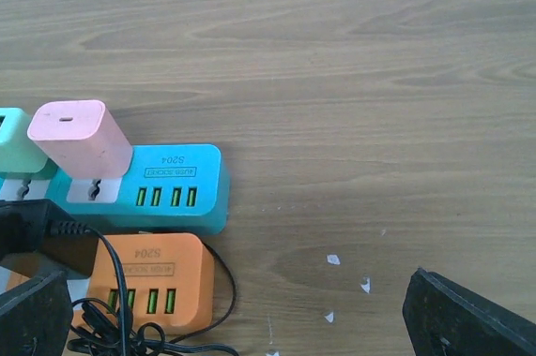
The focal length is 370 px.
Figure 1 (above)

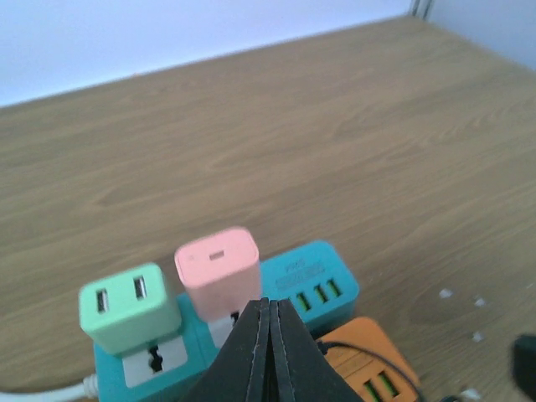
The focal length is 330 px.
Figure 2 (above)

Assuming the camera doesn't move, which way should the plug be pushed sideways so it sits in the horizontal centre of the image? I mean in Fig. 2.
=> right
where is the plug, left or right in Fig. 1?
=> left
